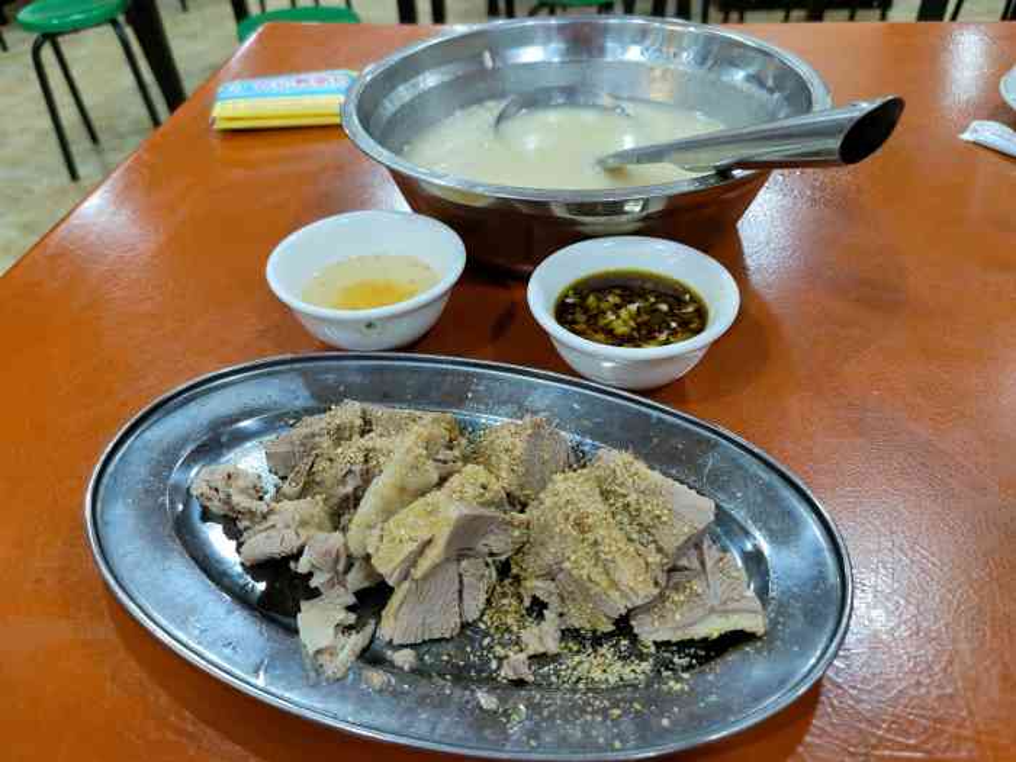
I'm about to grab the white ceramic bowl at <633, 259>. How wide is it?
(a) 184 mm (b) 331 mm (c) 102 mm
c
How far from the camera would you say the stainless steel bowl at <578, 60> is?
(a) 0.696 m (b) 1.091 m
a
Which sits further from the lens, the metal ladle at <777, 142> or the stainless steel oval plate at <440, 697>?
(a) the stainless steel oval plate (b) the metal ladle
b
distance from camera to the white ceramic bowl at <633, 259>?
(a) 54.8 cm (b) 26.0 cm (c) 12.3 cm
a
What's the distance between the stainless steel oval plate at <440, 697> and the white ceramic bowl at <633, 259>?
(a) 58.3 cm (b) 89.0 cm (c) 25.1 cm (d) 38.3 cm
c
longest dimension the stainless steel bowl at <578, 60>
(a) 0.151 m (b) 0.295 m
b
